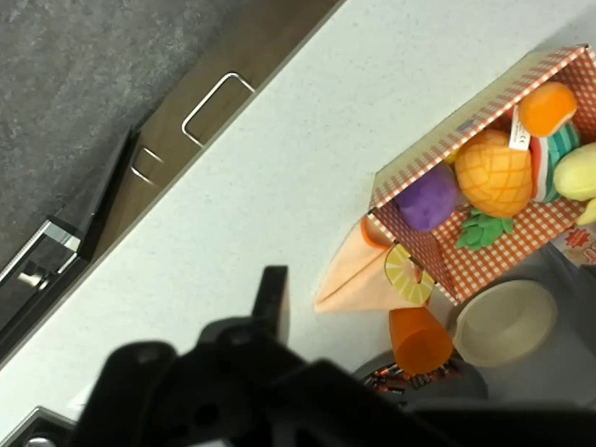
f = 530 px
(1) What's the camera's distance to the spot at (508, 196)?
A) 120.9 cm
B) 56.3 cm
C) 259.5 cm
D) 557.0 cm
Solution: B
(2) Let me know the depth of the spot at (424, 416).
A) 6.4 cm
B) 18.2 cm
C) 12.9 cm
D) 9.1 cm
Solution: D
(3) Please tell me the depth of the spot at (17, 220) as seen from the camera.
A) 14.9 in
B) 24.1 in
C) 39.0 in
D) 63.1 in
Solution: D
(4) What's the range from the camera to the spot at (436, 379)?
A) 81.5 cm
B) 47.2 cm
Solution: A
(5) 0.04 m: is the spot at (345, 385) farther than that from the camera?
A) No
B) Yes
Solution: B
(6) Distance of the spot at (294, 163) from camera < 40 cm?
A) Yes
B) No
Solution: B
